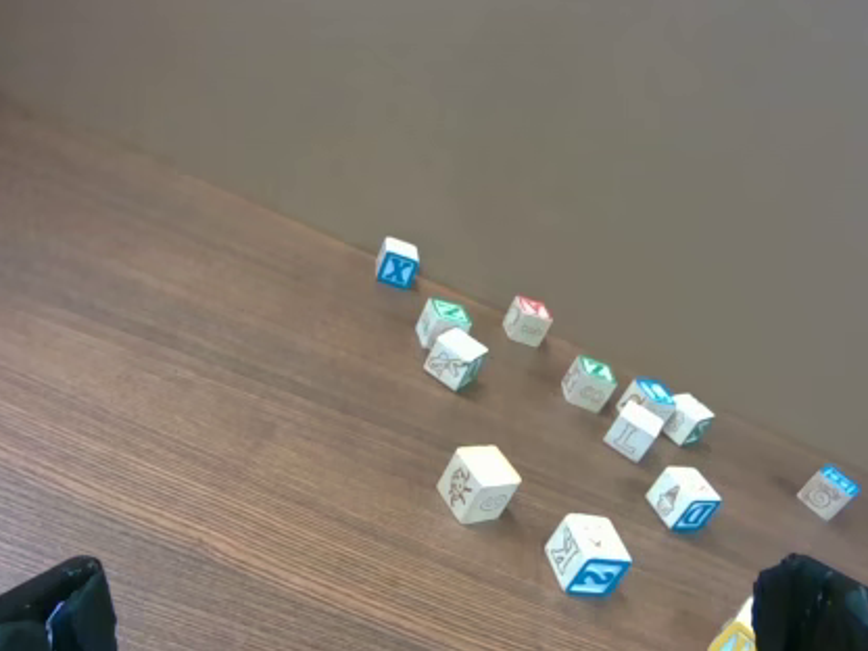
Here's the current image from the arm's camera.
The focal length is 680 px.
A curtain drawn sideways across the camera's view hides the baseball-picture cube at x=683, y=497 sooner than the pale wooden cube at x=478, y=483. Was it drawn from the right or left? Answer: right
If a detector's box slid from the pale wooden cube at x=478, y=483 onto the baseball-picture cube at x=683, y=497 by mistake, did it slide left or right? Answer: right
